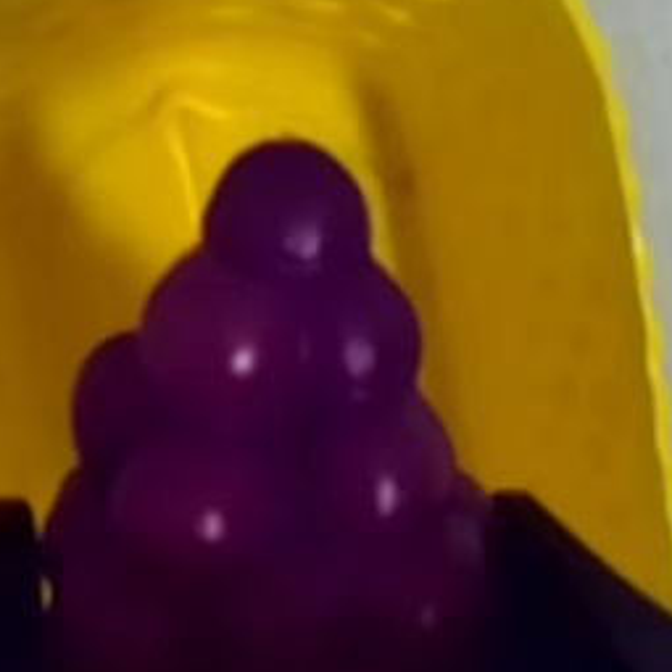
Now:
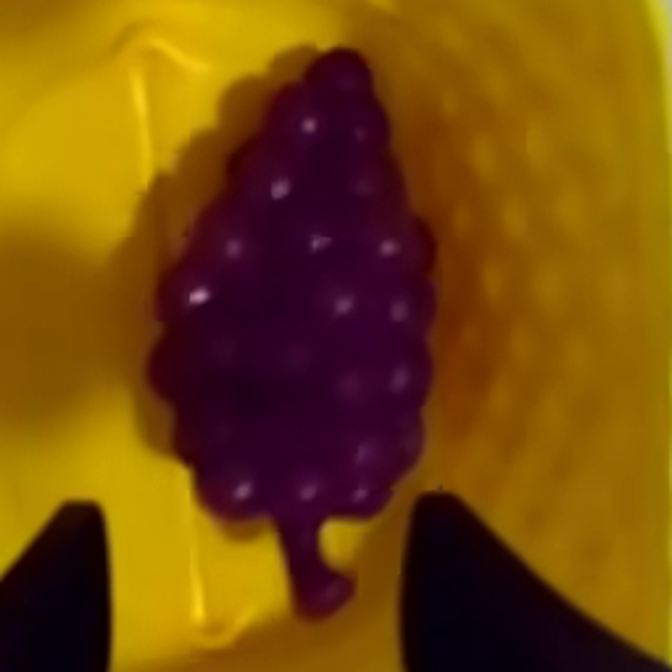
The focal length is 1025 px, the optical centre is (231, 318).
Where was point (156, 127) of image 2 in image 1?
[197, 176]
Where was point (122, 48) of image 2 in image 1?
[157, 109]
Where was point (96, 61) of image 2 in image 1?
[136, 122]
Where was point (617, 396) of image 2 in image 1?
[605, 371]
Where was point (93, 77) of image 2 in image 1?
[136, 136]
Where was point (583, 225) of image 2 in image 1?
[560, 226]
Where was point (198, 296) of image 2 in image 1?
moved
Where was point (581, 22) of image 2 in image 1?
[532, 54]
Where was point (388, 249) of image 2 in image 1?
moved
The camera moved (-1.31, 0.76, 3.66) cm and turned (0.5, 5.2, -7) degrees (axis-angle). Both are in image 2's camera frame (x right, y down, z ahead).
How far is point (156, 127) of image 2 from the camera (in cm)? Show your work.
In image 1: (197, 176)
Lens distortion: small
Corrected for the turn = (197, 176) rotated by (-0.5, -5.2, 7) degrees = (121, 175)
Shift in y = 175 - 127 = 48 px
Pixels from centre = 175 - 318 = -143 px
Depth = (focal length · move down - pixels from centre · move ahead) / shift = (1025 · 0.76 - (-143) · 3.66) / 48 = (779 - (-523.38)) / 48 = 1302.38 / 48 = 27.1 cm
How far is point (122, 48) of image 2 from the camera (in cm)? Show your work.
In image 1: (157, 109)
Lens distortion: too large to triangulate
Depth by eye ≈ 27.1 cm
